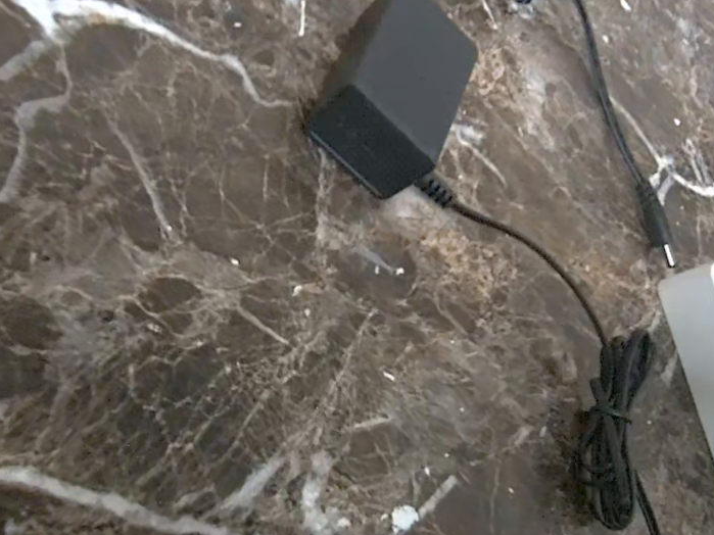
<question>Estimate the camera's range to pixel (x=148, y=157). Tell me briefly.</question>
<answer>Estimated at 0.175 m.</answer>
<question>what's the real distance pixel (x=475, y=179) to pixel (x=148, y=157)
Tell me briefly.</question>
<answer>About 0.123 m, straight-line.</answer>
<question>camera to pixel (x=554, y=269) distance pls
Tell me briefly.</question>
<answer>Close to 0.268 m.</answer>
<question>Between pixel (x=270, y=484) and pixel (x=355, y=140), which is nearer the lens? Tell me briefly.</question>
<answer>Closer: pixel (x=270, y=484)</answer>
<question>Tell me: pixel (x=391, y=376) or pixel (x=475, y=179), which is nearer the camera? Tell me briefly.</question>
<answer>Should be pixel (x=391, y=376).</answer>
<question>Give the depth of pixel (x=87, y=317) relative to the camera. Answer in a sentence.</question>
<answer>I'd say 0.153 m.</answer>
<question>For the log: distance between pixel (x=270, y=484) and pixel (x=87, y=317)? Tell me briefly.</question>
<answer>Somewhere around 0.060 m.</answer>
